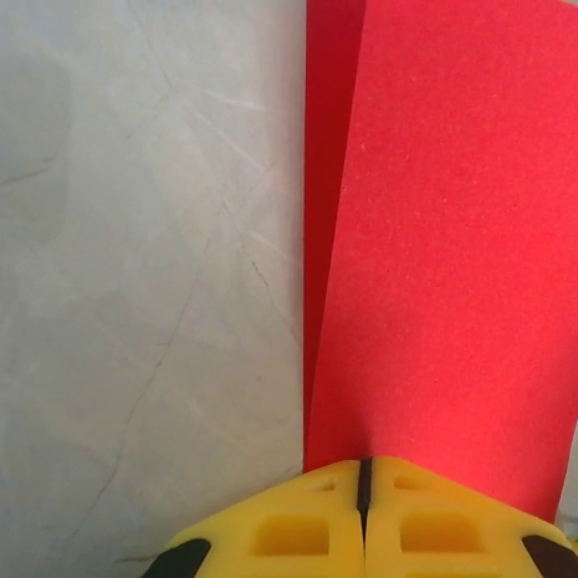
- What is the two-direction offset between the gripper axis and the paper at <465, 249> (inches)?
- right: 0.8 in / up: 1.6 in
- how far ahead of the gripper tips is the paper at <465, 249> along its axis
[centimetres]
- 2.0 cm
